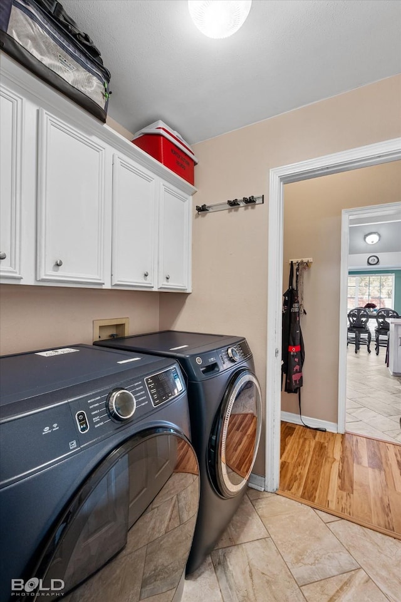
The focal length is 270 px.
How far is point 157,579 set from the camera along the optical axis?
33.4 inches

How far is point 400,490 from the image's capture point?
1.82 metres

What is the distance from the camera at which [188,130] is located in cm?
201

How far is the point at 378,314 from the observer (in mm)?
6324

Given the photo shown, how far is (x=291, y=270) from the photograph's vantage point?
110 inches

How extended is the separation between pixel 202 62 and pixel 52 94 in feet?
2.66

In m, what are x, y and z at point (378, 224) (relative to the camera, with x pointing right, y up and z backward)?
(3.84, 1.65, -5.83)

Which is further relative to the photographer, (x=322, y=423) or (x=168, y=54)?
(x=322, y=423)

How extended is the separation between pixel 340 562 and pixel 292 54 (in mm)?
2551

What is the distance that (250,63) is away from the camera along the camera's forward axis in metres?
1.44

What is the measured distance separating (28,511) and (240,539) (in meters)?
1.35

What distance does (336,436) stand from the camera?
2.53 meters

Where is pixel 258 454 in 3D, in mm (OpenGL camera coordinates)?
(400, -1060, -1869)

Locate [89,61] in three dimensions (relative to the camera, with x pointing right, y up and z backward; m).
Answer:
(-0.50, 1.09, -1.23)

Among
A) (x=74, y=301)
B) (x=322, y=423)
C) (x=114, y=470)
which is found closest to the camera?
(x=114, y=470)

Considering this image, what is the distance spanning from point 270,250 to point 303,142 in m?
0.72

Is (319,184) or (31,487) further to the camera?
(319,184)

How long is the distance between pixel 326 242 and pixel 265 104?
1441mm

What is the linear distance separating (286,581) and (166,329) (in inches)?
63.6

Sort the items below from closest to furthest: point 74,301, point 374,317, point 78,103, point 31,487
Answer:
point 31,487
point 78,103
point 74,301
point 374,317

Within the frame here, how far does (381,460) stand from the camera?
217 centimetres

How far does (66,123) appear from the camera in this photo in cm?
122

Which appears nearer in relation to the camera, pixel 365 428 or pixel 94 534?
pixel 94 534
